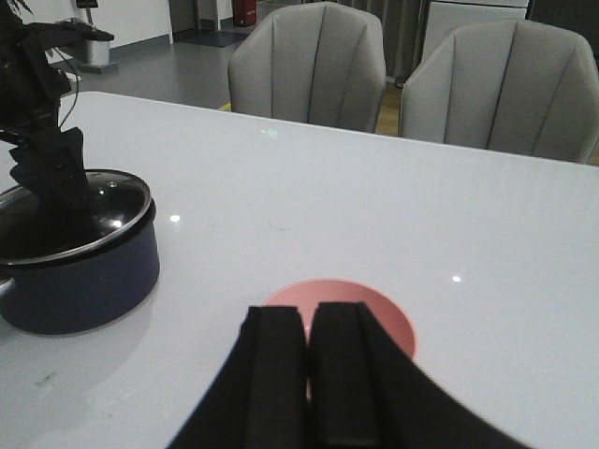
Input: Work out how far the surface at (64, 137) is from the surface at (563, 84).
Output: Approximately 42.8 inches
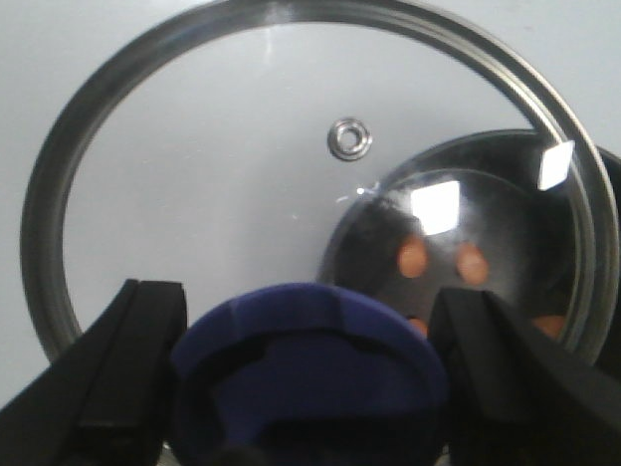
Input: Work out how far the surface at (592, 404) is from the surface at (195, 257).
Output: Approximately 10.2 inches
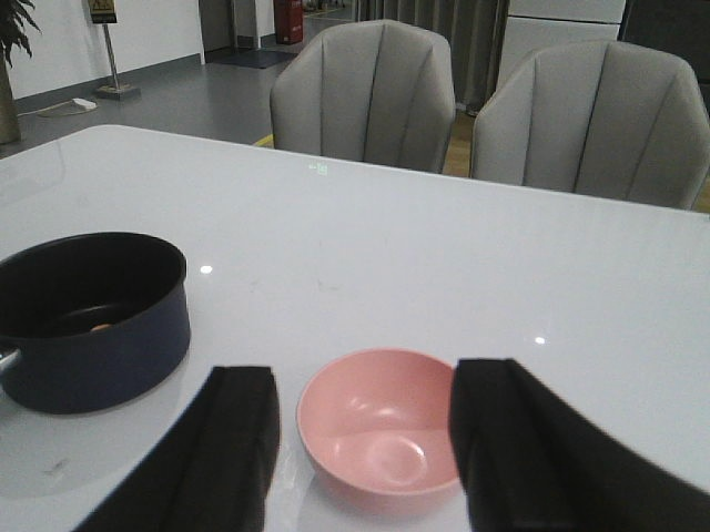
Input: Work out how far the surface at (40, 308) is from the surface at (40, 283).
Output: Approximately 1.0 inches
